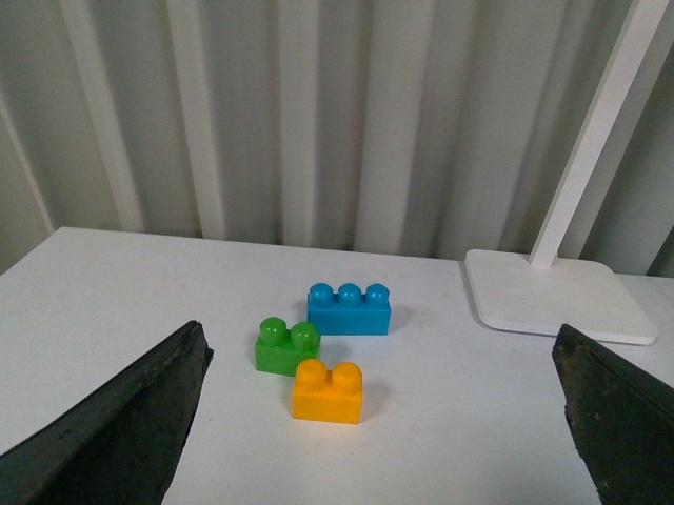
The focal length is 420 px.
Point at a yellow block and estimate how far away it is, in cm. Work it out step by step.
Location: (326, 395)
Edge pixels: (294, 388), (361, 394)
Apparent size = √((361 - 294)² + (394 - 388)²) = 67 px
Physical size ≈ 6.2 cm
Distance from the camera = focal length · physical size / apparent size = 420 · 6.2 / 67 = 38.9 cm
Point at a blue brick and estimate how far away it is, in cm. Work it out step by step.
Location: (348, 310)
Edge pixels: (308, 308), (390, 308)
Apparent size = 390 - 308 = 82 px
Physical size ≈ 9.4 cm
Distance from the camera = focal length · physical size / apparent size = 420 · 9.4 / 82 = 48.1 cm
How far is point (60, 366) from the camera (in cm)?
44.6
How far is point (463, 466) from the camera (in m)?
0.37
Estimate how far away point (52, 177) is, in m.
0.70
